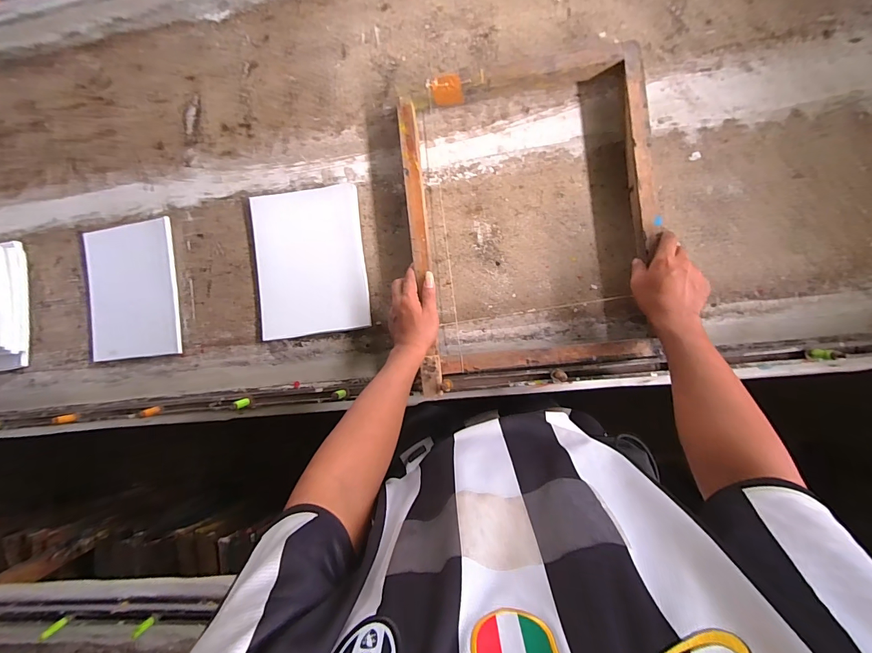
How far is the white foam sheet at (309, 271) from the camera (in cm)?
73.9
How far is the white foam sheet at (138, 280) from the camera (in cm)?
79.8
